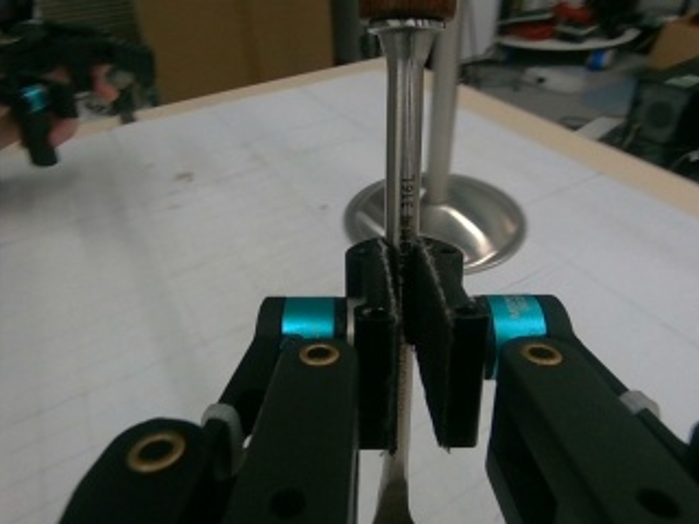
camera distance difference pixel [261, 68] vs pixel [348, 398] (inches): 72.1
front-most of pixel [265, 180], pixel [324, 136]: pixel [265, 180]
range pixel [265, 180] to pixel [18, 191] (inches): 9.7
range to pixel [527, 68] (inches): 105.4
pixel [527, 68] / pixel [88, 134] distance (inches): 104.7
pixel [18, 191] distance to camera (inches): 18.4
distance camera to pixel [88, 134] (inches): 22.7
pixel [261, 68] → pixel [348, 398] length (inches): 79.7
